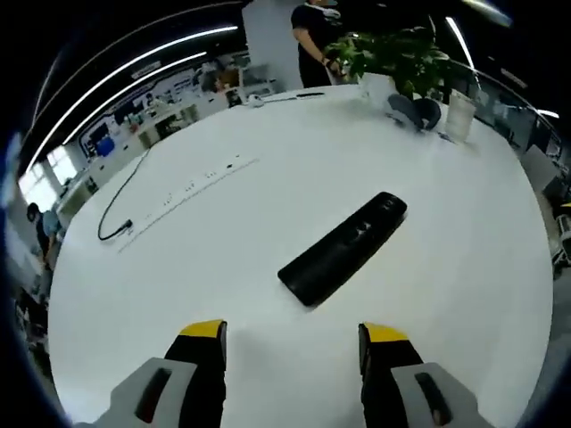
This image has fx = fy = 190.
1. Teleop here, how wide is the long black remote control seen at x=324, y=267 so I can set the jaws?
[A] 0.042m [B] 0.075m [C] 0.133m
A
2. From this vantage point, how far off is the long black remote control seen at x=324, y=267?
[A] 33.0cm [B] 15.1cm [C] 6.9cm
B
